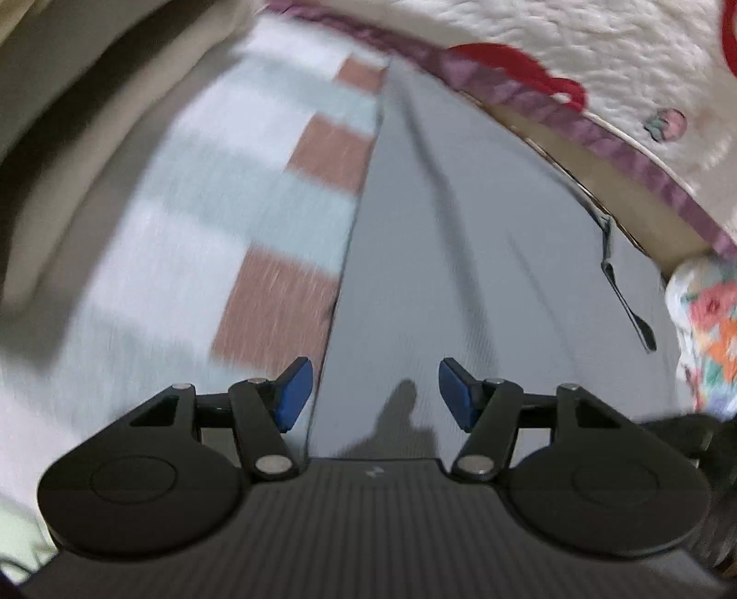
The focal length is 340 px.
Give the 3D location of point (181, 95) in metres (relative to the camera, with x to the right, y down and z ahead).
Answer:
(-0.149, -0.148, 0.209)

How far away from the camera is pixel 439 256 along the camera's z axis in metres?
0.259

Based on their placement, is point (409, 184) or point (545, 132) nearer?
point (409, 184)

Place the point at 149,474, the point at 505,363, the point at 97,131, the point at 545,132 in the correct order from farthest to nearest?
the point at 545,132
the point at 505,363
the point at 97,131
the point at 149,474

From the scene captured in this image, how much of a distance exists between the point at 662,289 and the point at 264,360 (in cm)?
75.2

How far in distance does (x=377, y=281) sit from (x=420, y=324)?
4.0 cm

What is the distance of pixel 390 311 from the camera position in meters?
0.223

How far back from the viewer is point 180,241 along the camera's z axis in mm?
178

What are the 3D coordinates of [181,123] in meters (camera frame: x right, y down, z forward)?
(-0.139, -0.118, 0.202)

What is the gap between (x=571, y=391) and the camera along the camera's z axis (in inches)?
3.45

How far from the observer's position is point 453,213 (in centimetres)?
28.5

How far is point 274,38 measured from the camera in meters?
0.279

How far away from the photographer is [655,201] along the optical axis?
0.429 metres

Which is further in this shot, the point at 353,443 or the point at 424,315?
the point at 424,315

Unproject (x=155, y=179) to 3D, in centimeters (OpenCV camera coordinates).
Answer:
(-13.8, -6.8, 18.2)

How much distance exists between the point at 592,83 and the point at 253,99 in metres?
0.397

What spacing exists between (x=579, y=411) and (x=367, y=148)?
0.250 meters

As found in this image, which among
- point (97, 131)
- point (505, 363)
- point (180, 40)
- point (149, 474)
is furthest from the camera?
point (505, 363)

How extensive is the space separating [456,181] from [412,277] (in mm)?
121

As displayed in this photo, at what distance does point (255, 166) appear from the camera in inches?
8.59

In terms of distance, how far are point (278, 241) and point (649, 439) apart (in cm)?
20.5

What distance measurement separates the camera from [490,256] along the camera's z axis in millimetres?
286

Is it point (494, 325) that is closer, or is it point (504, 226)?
point (494, 325)
